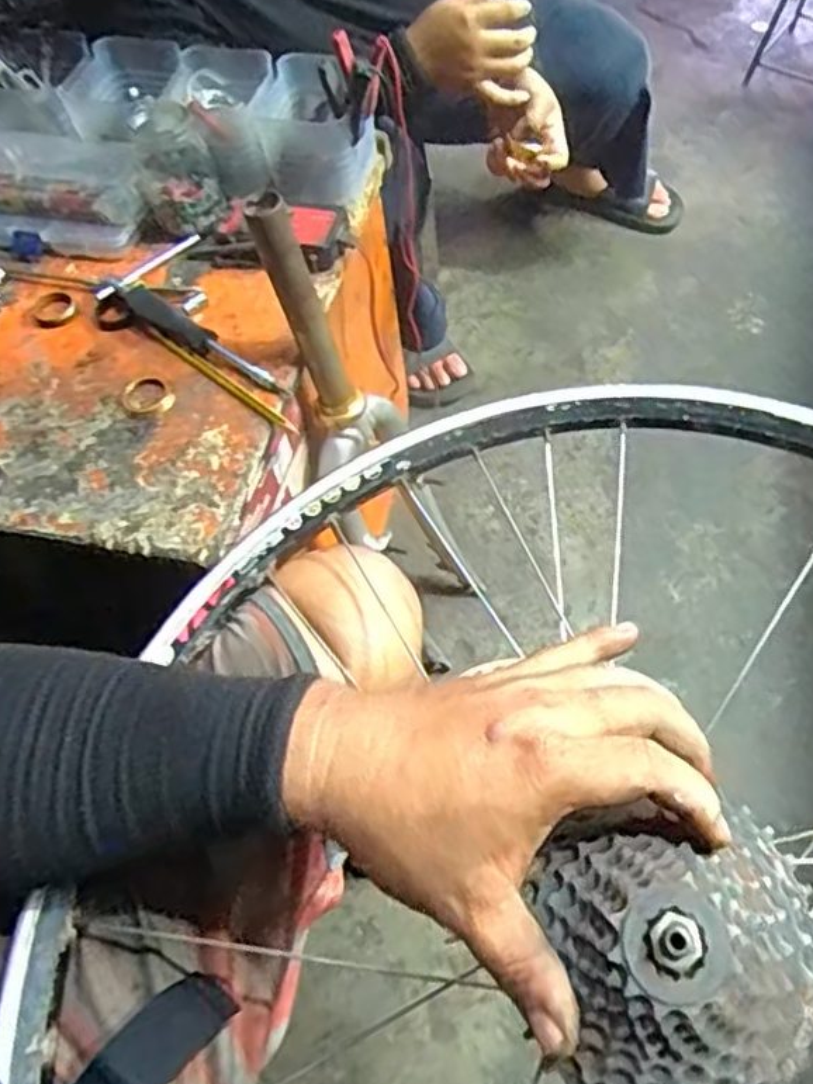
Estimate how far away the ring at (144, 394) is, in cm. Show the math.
Edge pixels: (120, 397), (175, 397)
True size ≈ 4.2 cm
Size in pixels = 175 - 120 = 55 px
Focal length ≈ 840 px
Distance = focal length · true size / size in pixels = 840 · 4.2 / 55 = 64.1 cm
